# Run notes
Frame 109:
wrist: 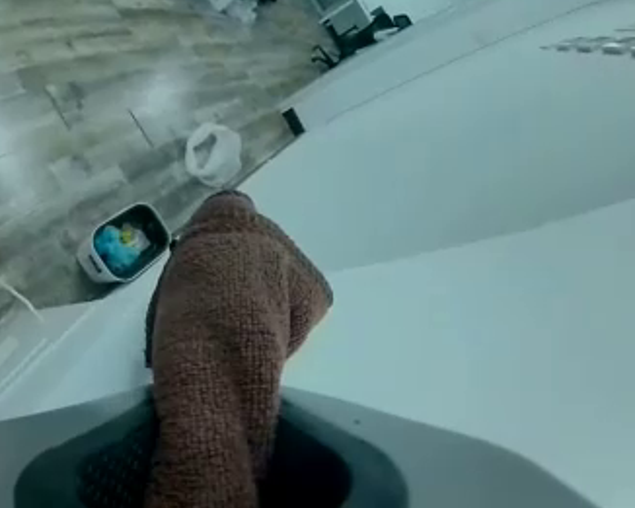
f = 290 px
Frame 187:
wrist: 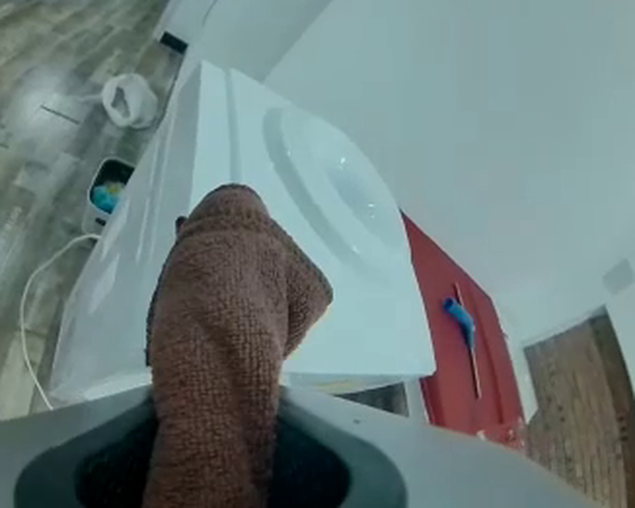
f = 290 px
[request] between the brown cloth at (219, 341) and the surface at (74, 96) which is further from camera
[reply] The surface at (74, 96) is more distant.
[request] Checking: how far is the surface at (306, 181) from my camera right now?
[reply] 20.8 cm from the camera.
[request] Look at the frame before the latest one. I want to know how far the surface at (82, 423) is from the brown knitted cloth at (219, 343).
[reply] Approximately 4.4 cm.
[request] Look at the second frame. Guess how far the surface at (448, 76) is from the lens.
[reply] I'd say 50.4 cm.
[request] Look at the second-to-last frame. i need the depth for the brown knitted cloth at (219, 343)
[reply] It's about 8.0 cm away.
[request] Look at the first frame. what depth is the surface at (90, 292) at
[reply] I'd estimate 71.3 cm.
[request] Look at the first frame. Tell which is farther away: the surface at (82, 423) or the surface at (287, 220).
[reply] The surface at (287, 220), by depth.
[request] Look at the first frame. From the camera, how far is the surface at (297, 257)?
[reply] Somewhere near 11.2 cm.
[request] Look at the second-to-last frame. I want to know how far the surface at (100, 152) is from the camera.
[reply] The surface at (100, 152) sits about 80.9 cm away.
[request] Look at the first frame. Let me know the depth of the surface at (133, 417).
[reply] It's about 6.5 cm away.
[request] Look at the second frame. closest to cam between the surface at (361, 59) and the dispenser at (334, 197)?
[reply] Looks like the dispenser at (334, 197).
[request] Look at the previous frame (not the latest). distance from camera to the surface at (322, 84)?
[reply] Looks like 189.0 cm.
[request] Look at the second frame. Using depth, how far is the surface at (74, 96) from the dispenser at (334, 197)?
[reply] I'd say 146.6 cm.
